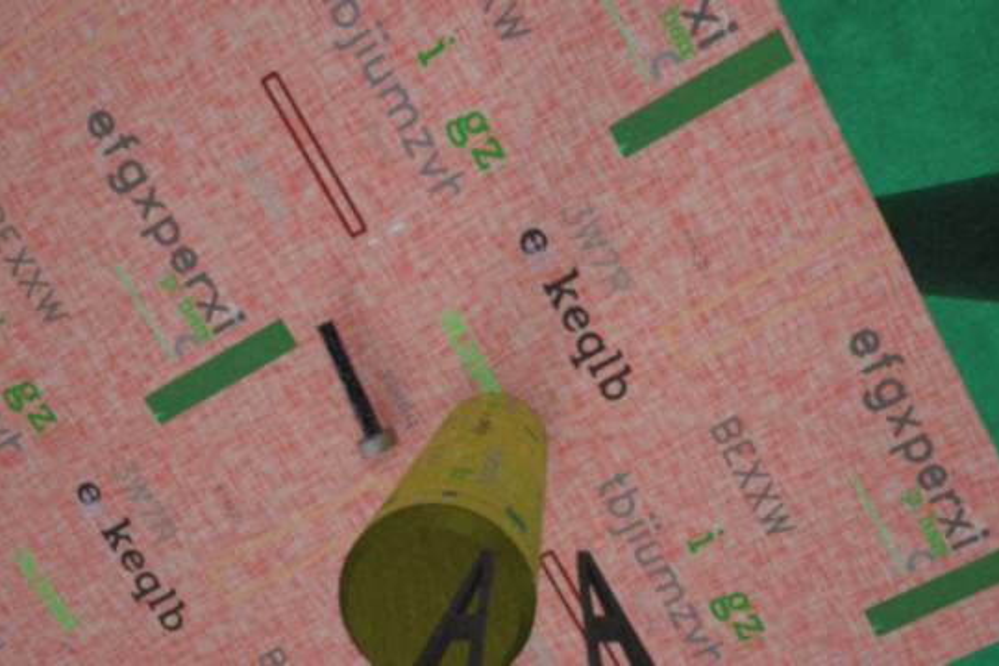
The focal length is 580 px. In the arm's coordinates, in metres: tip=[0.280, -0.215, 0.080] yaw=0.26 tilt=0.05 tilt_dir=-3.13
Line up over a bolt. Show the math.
Bolt: at (357, 396)
Spot straight below the gripper: (549, 412)
Error right in the image ≈ -0.088 m
Error up in the image ≈ 0.010 m
Image right, in the arm's axes = (cos(yaw), sin(yaw)) = (cos(0.26), sin(0.26)) = (0.966, 0.257)
Image up, in the arm's axes = (-sin(yaw), cos(yaw)) = (-0.257, 0.966)
Move = error right · image right + error up · image up = -0.088 · (0.966, 0.257) + 0.010 · (-0.257, 0.966) = (-0.088, -0.013) m
New position = tip + move = (0.280, -0.215) + (-0.088, -0.013) = (0.192, -0.228) m
Distance to move = √((-0.088)² + (-0.013)²) = 0.089 m
Lined up to begin with (within 0.02 m)? 0.089 ≥ 0.02, so no
